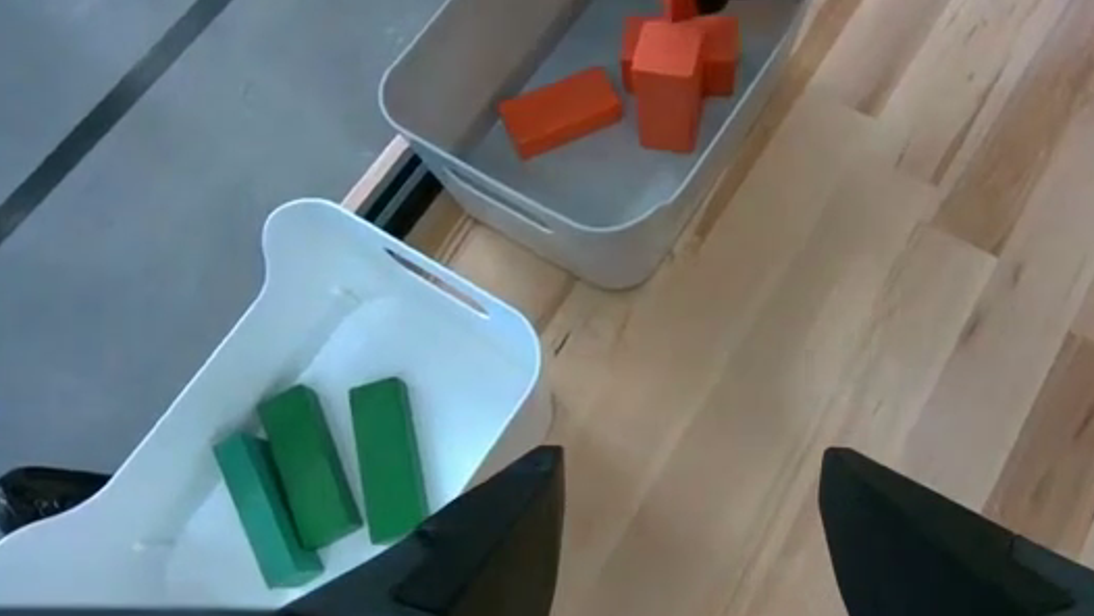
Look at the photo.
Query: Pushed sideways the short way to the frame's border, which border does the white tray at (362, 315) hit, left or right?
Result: left
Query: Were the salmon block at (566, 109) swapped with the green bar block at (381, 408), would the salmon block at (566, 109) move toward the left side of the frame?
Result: yes
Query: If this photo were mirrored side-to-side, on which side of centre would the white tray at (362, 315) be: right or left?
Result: right
